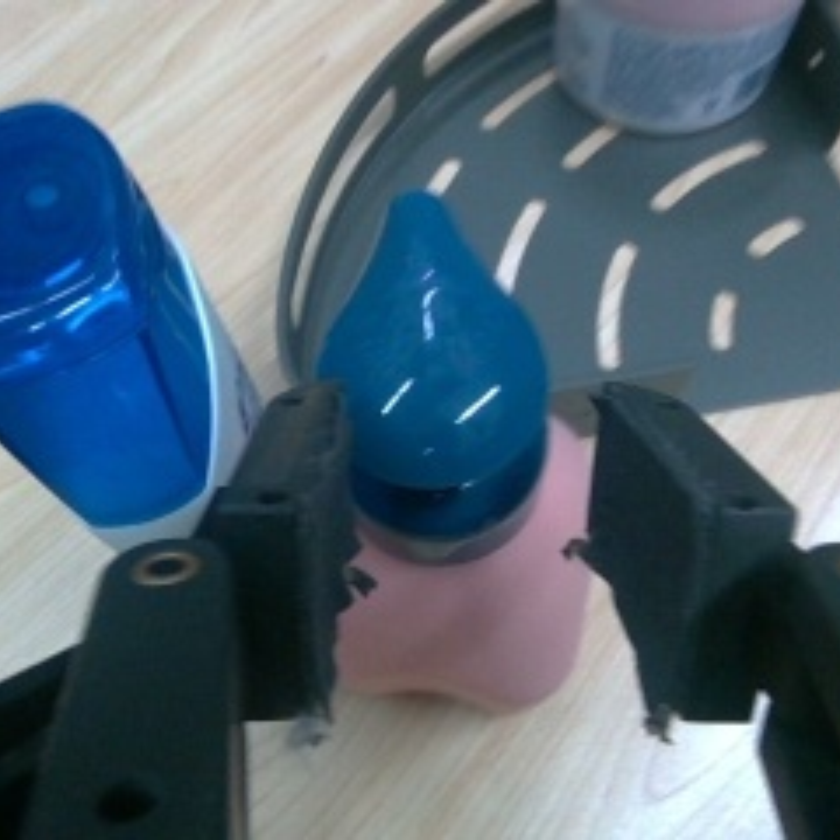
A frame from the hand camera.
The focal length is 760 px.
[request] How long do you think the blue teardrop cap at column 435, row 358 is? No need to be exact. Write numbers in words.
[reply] forty-nine millimetres
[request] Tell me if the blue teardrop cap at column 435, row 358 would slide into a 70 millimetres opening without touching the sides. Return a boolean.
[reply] true
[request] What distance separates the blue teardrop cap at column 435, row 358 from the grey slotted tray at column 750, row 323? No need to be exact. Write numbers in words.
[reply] two hundred fifteen millimetres
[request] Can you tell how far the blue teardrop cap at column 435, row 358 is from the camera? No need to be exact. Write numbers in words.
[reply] ninety-nine millimetres
